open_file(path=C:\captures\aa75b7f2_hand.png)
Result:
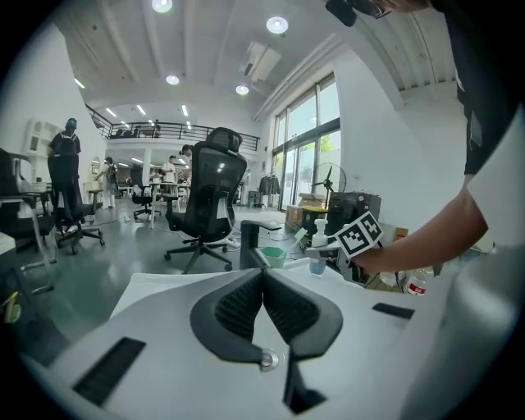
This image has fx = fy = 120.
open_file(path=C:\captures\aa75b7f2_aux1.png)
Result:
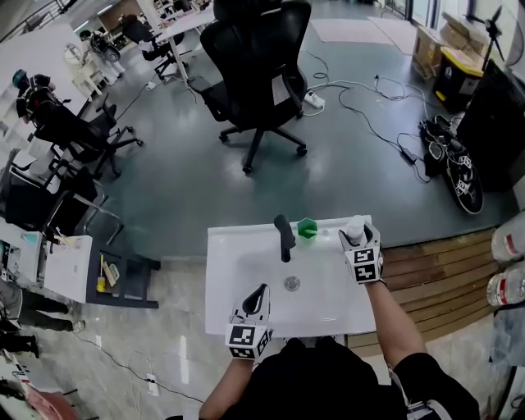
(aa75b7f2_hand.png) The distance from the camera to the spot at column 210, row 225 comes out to 87 cm.
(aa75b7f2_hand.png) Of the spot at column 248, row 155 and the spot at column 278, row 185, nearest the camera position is the spot at column 278, row 185.
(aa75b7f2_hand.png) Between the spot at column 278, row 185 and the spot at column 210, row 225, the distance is 469 cm.
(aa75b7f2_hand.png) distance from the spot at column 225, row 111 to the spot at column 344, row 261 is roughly 752 cm
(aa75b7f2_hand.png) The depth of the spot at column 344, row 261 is 24 cm.
